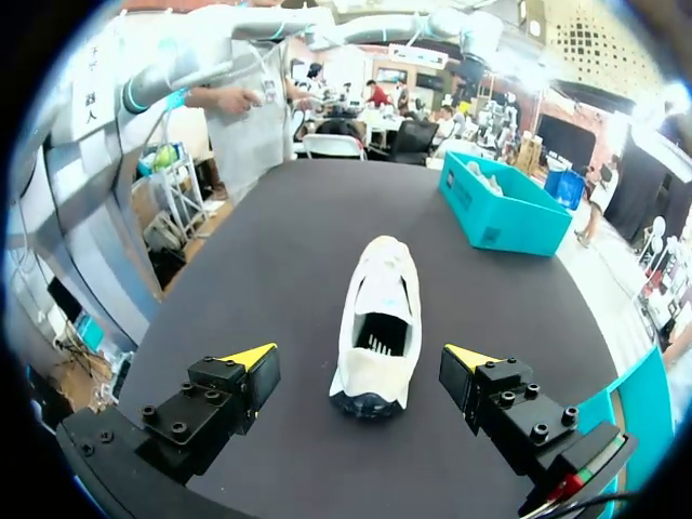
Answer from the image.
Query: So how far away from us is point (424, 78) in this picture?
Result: 3.75 meters
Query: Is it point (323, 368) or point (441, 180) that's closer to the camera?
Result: point (323, 368)
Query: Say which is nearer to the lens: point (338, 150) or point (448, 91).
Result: point (338, 150)
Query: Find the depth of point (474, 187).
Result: 0.47 meters
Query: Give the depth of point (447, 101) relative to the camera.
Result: 3.90 meters
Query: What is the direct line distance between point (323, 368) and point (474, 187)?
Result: 0.49 meters
